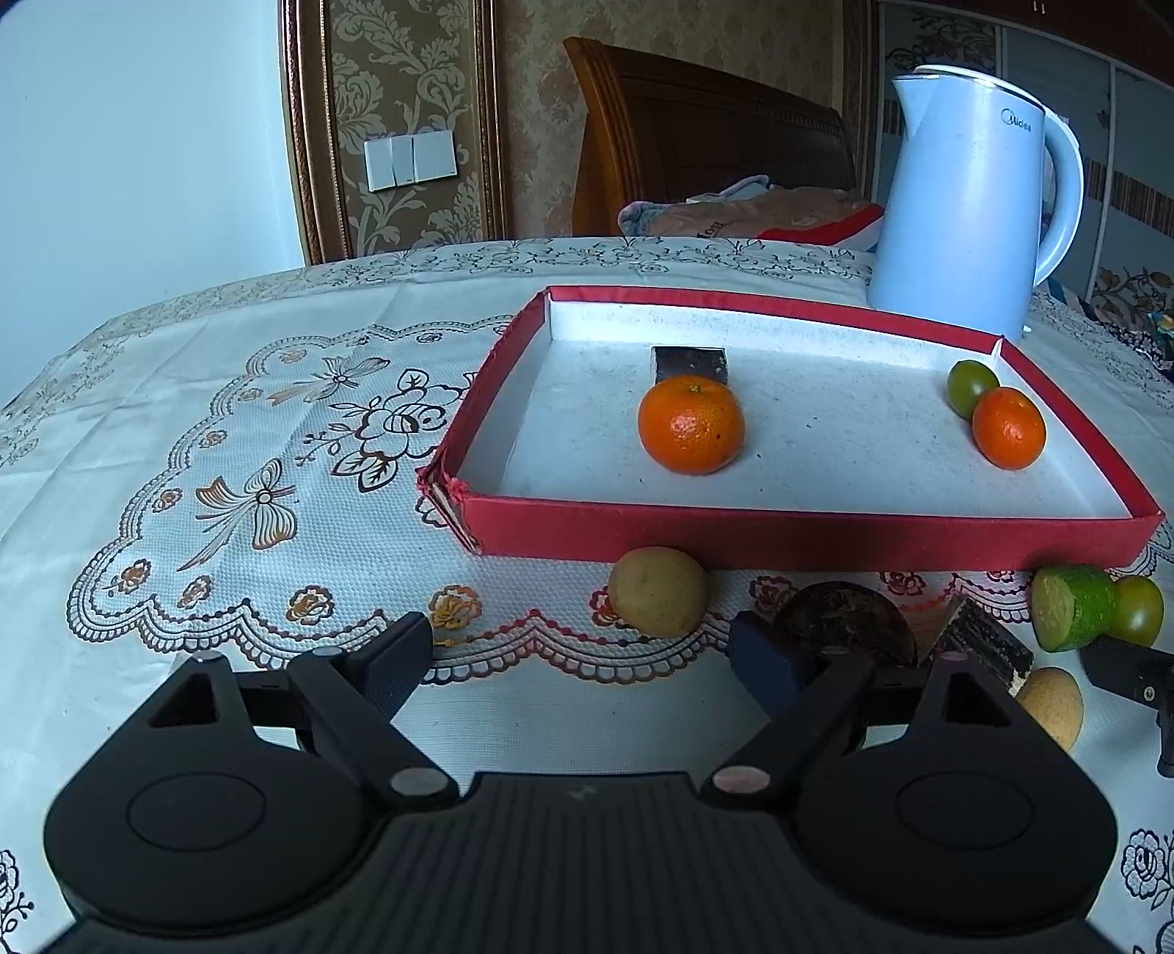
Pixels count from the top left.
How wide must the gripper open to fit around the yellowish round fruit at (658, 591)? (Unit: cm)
That'd be about 3.0cm.
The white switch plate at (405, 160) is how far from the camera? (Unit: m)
Depth: 0.773m.
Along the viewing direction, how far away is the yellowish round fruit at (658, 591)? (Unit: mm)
Depth: 152mm.
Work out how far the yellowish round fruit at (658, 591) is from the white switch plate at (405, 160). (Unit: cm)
I'd say 90.7cm.
